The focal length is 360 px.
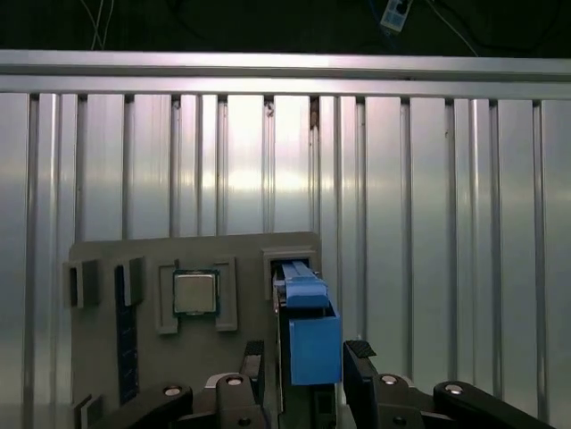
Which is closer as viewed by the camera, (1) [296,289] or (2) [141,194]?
(1) [296,289]

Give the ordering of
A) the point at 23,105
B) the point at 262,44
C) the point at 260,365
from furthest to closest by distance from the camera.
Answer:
the point at 262,44 > the point at 23,105 > the point at 260,365

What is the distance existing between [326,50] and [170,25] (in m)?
0.52

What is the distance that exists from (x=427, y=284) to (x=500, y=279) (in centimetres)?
6.6

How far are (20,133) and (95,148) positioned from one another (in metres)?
0.07

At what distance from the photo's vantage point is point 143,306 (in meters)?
0.29

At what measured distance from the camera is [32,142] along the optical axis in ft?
0.99

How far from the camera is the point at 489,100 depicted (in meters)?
0.32

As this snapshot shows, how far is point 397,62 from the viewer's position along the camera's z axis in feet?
1.01

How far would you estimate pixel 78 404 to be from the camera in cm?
27.0

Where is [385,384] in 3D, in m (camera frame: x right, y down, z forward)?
(0.032, 0.052, 0.109)

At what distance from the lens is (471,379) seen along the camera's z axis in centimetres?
30.5

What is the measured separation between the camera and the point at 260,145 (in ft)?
1.00

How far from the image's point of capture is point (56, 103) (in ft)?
0.98

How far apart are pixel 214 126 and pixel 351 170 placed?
12.4cm

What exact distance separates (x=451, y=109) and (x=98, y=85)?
31.0cm

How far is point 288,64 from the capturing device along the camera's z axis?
12.02 inches

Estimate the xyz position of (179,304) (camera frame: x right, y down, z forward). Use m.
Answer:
(-0.081, 0.067, 0.278)

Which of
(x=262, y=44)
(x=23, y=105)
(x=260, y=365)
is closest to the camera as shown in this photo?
(x=260, y=365)

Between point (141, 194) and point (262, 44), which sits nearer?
point (141, 194)

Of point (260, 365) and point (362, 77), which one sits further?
point (362, 77)

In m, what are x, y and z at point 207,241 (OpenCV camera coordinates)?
(-0.062, 0.019, 0.292)

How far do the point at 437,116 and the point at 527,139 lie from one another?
8.5cm
